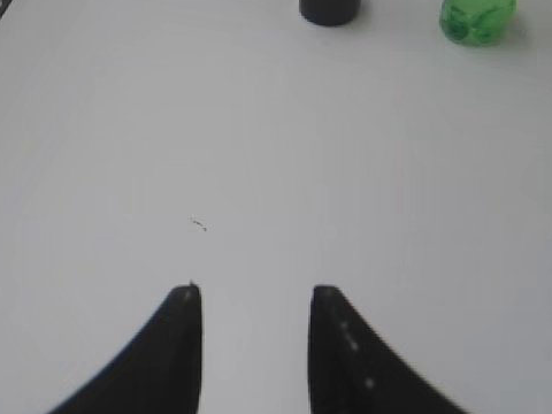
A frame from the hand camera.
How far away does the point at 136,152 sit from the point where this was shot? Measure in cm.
40.0 centimetres.

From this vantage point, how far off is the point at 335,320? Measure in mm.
102 millimetres.

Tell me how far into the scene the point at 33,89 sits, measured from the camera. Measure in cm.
42.8 centimetres.

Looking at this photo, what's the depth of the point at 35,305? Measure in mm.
324 millimetres.

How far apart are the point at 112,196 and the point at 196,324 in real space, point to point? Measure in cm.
28.6 centimetres.

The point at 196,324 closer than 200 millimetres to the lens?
Yes.

